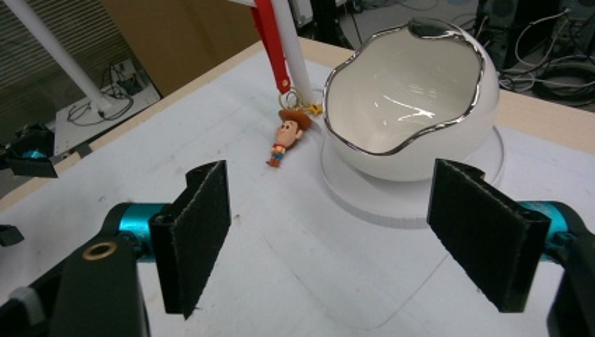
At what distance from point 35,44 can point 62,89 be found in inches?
12.12

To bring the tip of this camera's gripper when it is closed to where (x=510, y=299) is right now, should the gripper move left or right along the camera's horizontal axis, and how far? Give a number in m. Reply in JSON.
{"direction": "right", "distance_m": 0.041}

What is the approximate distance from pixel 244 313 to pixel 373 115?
0.693ft

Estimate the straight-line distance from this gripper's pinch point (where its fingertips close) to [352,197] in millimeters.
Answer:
161

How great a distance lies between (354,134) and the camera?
0.291 m

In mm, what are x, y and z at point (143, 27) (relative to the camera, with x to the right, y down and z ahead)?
(-795, -739, 1576)

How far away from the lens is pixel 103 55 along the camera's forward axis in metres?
2.125

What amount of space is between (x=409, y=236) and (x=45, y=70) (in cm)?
267.3

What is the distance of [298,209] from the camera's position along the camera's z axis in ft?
0.950

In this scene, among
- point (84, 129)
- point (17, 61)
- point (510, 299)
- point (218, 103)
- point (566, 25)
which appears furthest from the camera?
point (17, 61)

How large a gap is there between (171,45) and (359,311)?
1831 millimetres

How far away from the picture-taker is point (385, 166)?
22.4cm

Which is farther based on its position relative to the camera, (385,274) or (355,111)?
(355,111)

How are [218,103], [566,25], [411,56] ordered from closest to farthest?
[411,56]
[218,103]
[566,25]

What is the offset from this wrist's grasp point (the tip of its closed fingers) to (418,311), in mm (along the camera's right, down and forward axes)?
(74, 87, 92)

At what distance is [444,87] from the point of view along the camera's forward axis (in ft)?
0.838

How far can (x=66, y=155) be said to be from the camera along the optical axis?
68.45 inches

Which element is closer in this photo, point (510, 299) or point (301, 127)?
point (510, 299)

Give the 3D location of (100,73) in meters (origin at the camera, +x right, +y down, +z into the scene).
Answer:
(-1.396, -0.680, 2.152)

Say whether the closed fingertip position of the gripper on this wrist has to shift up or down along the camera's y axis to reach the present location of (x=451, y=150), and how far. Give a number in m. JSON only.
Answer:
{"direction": "up", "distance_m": 0.021}

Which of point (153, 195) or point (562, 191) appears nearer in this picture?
point (562, 191)

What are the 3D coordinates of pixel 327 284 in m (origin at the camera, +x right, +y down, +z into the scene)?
(0.024, 0.088, 0.233)

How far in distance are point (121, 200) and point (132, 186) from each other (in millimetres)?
23

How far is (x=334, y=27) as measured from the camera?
1.386 meters

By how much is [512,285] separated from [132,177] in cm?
42.5

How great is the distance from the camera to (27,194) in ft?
1.562

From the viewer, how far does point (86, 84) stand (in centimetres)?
185.1
